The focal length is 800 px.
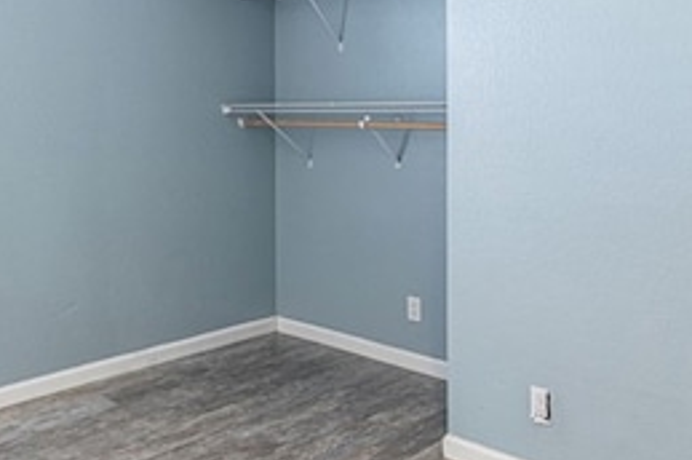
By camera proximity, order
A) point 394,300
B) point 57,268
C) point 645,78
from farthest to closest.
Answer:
1. point 394,300
2. point 57,268
3. point 645,78

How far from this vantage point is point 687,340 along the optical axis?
271 centimetres

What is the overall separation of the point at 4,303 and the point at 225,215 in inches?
54.3

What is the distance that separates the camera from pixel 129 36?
12.2ft

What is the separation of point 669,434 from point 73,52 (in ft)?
8.83

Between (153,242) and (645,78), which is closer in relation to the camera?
(645,78)

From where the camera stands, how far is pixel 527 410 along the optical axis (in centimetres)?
305

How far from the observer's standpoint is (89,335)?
12.3 ft

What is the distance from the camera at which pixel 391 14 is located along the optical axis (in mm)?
4063

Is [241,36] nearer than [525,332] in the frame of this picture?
No

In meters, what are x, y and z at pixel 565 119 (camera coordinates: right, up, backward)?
(0.71, 0.39, -2.83)

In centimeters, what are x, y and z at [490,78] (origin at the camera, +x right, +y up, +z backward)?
(50, 56, -298)

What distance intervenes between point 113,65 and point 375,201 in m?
1.54

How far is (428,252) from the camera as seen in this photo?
163 inches

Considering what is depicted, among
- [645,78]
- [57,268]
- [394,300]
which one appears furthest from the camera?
[394,300]

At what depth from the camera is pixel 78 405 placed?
11.4ft

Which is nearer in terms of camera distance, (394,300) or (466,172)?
(466,172)

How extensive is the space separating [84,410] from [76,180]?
1.01 m

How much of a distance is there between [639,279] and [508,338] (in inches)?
20.0

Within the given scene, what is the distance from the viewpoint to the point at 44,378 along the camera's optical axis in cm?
355

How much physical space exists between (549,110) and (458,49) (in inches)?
16.2

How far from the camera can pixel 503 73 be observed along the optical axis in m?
2.94

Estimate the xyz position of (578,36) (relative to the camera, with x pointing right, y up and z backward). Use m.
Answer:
(0.75, 0.66, -2.77)
